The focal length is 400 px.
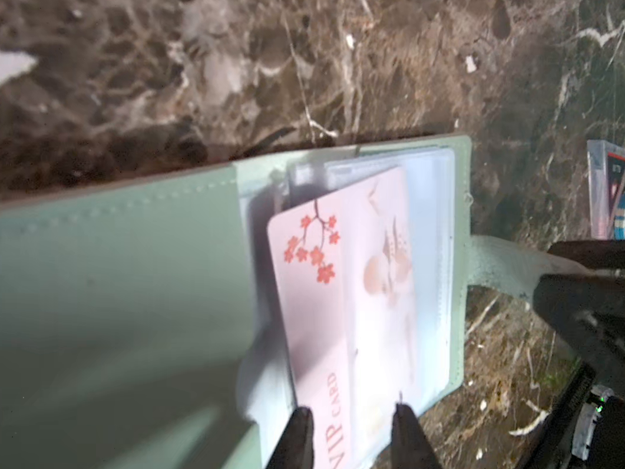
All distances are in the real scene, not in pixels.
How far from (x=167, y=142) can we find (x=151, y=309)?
3.4 cm

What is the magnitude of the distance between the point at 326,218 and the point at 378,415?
75 millimetres

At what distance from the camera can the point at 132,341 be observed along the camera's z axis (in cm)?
8.4

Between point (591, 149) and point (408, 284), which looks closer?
point (408, 284)

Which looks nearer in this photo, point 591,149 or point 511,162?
point 511,162

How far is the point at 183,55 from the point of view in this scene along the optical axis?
0.090 metres

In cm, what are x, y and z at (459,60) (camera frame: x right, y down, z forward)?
(5.9, -6.6, 15.0)

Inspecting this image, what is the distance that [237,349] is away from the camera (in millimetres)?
101

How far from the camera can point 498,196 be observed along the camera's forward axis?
0.604 feet

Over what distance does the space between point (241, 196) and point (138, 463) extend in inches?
2.24

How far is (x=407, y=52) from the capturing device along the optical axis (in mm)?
131

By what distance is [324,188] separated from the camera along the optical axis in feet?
0.366

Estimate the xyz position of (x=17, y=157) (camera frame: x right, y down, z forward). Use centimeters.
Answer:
(-5.4, -1.4, 7.7)

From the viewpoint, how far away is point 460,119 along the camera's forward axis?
0.156 meters

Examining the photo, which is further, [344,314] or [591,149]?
[591,149]

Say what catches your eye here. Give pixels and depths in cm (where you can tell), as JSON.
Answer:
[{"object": "pink VIP card", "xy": [344, 301], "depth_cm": 12.0}, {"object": "clear sleeve", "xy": [430, 226]}]

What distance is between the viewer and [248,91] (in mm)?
101

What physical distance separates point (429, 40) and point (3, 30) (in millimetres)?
121
